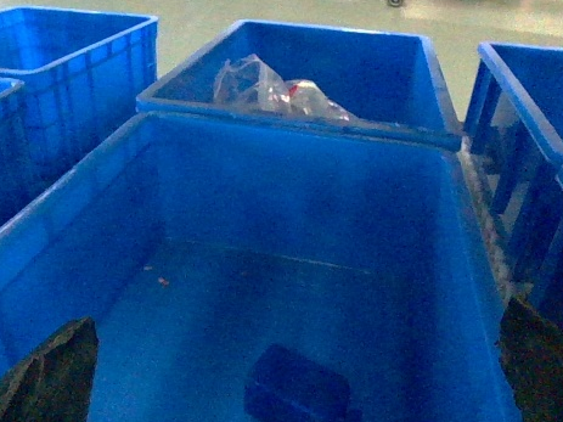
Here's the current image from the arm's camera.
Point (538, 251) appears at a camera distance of 20.3 in.
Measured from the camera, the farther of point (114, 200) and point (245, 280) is point (245, 280).
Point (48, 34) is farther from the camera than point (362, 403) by 22.9 in.
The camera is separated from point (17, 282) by 12.6 in.
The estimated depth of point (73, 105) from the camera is 27.6 in.
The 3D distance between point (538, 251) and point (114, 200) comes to 16.8 in.
